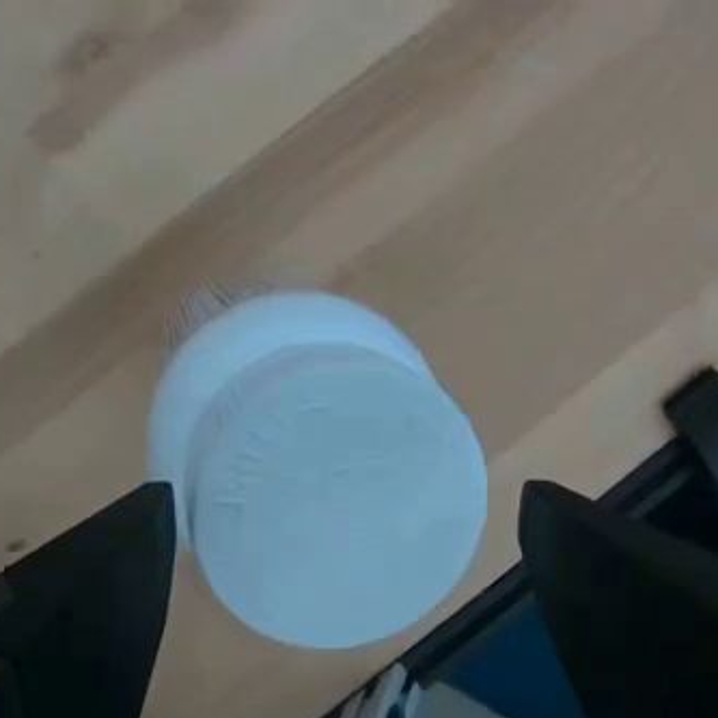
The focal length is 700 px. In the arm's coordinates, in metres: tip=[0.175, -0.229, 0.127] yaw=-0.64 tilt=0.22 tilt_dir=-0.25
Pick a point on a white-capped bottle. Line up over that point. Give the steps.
White-capped bottle: at (324, 496)
Where the gripper would land: (348, 513)
Error right in the image ≈ -0.004 m
Error up in the image ≈ 0.002 m
Image right, in the arm's axes = (cos(yaw), sin(yaw)) = (cos(-0.64), sin(-0.64)) = (0.802, -0.597)
Image up, in the arm's axes = (-sin(yaw), cos(yaw)) = (0.597, 0.802)
Move = error right × image right + error up × image up = -0.004 × (0.802, -0.597) + 0.002 × (0.597, 0.802) = (-0.002, 0.004) m
Goal = tip + move = (0.175, -0.229) + (-0.002, 0.004) = (0.173, -0.225) m
Length of the move = √((-0.002)² + 0.004²) = 0.004 m
Lined up before the move (within 0.02 m)? 0.004 < 0.02, so yes
